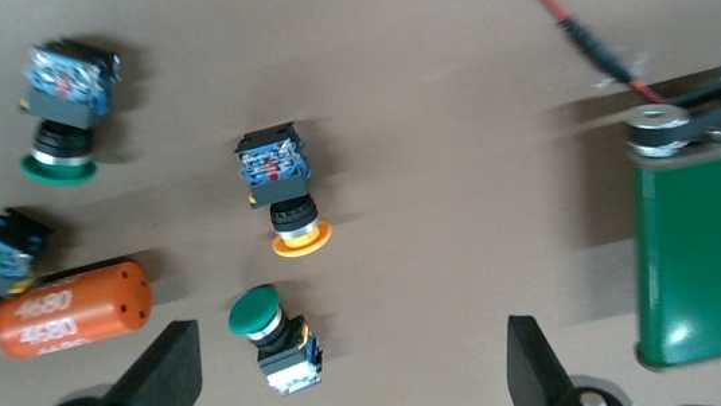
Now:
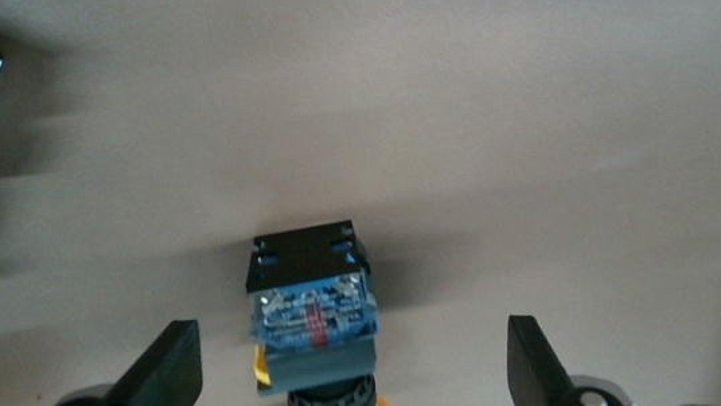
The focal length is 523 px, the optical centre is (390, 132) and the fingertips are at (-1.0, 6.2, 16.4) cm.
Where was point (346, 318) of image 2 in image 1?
[284, 164]
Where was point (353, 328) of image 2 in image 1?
[289, 170]
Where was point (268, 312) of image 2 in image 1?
[246, 162]
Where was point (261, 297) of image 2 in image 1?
[241, 155]
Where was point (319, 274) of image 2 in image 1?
[268, 142]
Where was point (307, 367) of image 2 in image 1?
[271, 192]
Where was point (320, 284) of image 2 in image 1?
[269, 147]
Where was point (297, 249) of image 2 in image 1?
[262, 134]
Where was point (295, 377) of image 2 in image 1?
[266, 197]
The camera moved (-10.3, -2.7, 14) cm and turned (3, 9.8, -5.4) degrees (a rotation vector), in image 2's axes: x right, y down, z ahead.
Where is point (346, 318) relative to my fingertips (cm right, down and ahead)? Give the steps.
Match in image 1: (284, 164)
Lens distortion: small
Without the rotation = (284, 164) rotated by (-3, -9.8, 5.4) degrees = (182, 179)
Parallax in x = 182 − 346 = -164 px
Pixels from centre = 182 − 390 = -208 px
Depth = (focal length × move right − pixels from centre × move ahead) ÷ parallax = (523 × (-10.3) − (-208) × 14) ÷ (-164) = (-5386.9 − (-2912)) ÷ (-164) = -2474.9 ÷ (-164) = 15.1 cm
Right of the camera = (x − centre x) × depth ÷ focal length = (346 − 390) × 15.1 ÷ 523 = -1.3 cm
Down from the camera = (y − centre y) × depth ÷ focal length = (318 − 132) × 15.1 ÷ 523 = 5.4 cm
Offset = (right, down, depth) − fingertips = (-1.3, 5.4, 15.1) − (-1.0, 6.2, 16.4) = (-0.3, -0.8, -1.3) cm
Would the fingertips close on that exact spot? yes
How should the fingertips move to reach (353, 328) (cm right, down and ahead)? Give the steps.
Match in image 1: (289, 170)
Lens distortion: small
Without the rotation = (289, 170) rotated by (-3, -9.8, 5.4) degrees = (187, 186)
Parallax in x = 187 − 353 = -166 px
Pixels from centre = 187 − 390 = -203 px
Depth = (focal length × move right − pixels from centre × move ahead) ÷ parallax = (523 × (-10.3) − (-203) × 14) ÷ (-166) = (-5386.9 − (-2842)) ÷ (-166) = -2544.9 ÷ (-166) = 15.3 cm
Right of the camera = (x − centre x) × depth ÷ focal length = (353 − 390) × 15.3 ÷ 523 = -1.1 cm
Down from the camera = (y − centre y) × depth ÷ focal length = (328 − 132) × 15.3 ÷ 523 = 5.7 cm
Offset = (right, down, depth) − fingertips = (-1.1, 5.7, 15.3) − (-1.0, 6.2, 16.4) = (-0.1, -0.5, -1.1) cm
Would the fingertips close on that exact spot? yes
